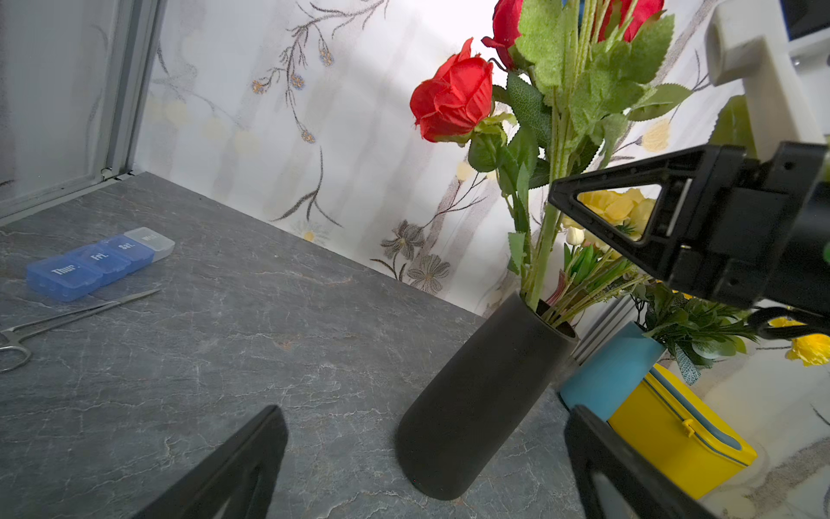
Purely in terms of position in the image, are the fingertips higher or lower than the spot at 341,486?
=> higher
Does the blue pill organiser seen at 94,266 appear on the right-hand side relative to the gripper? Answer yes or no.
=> no
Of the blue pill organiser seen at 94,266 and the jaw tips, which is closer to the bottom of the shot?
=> the jaw tips
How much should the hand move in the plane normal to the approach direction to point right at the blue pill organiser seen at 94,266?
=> left 30.7 centimeters, down 4.2 centimeters
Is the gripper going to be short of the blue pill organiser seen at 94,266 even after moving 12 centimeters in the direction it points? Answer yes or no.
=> yes
